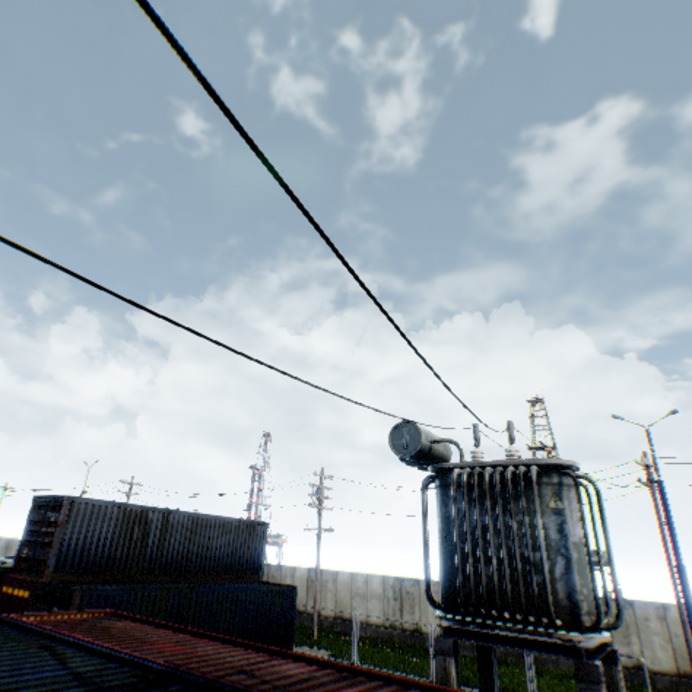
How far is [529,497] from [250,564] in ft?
66.6

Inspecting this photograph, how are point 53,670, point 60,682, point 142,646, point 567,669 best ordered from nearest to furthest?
point 60,682, point 53,670, point 142,646, point 567,669

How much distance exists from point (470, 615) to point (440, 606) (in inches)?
24.5

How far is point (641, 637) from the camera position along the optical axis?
78.6ft

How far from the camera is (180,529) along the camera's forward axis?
21.6 meters

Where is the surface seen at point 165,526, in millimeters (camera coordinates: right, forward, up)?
(-8390, 20998, -8354)

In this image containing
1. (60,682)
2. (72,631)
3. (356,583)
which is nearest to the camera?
(60,682)

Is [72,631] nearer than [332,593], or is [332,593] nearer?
[72,631]

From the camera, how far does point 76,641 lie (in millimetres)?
7589

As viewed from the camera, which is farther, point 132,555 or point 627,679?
point 627,679

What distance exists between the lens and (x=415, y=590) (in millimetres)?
29848

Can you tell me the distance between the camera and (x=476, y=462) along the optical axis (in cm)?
971

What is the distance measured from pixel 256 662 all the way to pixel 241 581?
18140 mm

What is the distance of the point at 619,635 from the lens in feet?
79.9

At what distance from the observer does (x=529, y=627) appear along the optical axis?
8.33 meters

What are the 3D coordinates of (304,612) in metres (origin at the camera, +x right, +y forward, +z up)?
(-3.09, 33.03, -18.74)

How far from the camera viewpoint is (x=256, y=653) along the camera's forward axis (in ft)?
27.9

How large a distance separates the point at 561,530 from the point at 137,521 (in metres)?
17.6

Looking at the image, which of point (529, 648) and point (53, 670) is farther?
point (529, 648)

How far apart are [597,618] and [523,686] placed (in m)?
15.6

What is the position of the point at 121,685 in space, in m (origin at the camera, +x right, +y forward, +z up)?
(-2.97, 5.98, -4.48)

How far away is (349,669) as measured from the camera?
7.78 m

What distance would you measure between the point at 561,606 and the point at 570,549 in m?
0.93
